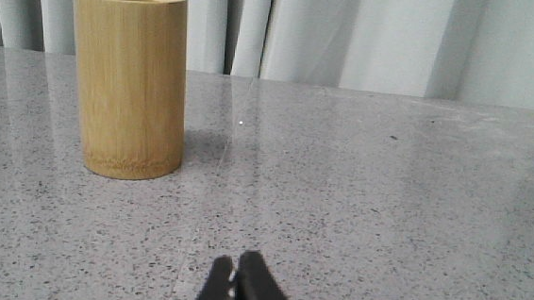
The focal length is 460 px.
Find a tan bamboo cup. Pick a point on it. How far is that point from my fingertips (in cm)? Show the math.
Where the fingertips would meet: pixel (246, 290), depth ≈ 11.7 cm
Tan bamboo cup: pixel (129, 31), depth ≈ 30.3 cm
Ahead = object depth - fingertip depth = 30.3 - 11.7 = 18.6 cm
Right of the fingertips ≈ -7.1 cm
Down from the fingertips ≈ -11.7 cm
Distance = √(ahead² + right² + down²) = √(18.6² + (-7.1)² + (-11.7)²) = 23.1 cm
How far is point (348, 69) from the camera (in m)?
0.697
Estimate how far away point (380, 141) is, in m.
0.478
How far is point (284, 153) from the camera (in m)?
0.426
